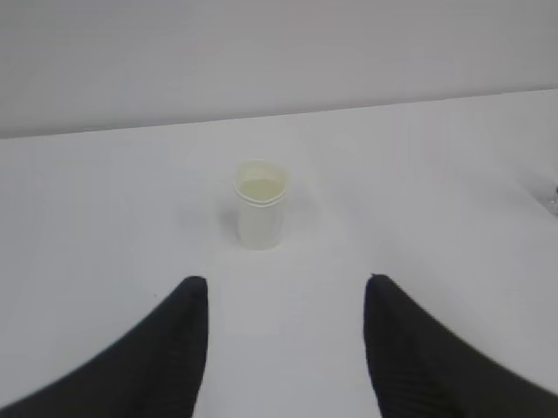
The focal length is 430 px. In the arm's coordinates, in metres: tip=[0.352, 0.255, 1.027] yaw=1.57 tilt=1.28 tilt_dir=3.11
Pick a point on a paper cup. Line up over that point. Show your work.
Paper cup: at (261, 204)
Spot straight below the gripper: below the picture
Error right in the picture ≈ -0.007 m
Error up in the picture ≈ 0.282 m
Picture right, in the arm's axes = (cos(yaw), sin(yaw)) = (cos(1.57), sin(1.57)) = (0.001, 1.000)
Picture up, in the arm's axes = (-sin(yaw), cos(yaw)) = (-1.000, 0.001)
Move = error right × picture right + error up × picture up = -0.007 × (0.001, 1.000) + 0.282 × (-1.000, 0.001) = (-0.282, -0.007) m
Goal = tip + move = (0.352, 0.255) + (-0.282, -0.007) = (0.070, 0.248) m
Length of the move = √((-0.282)² + (-0.007)²) = 0.282 m
Lined up before the move (within 0.02 m)? 0.282 ≥ 0.02, so no
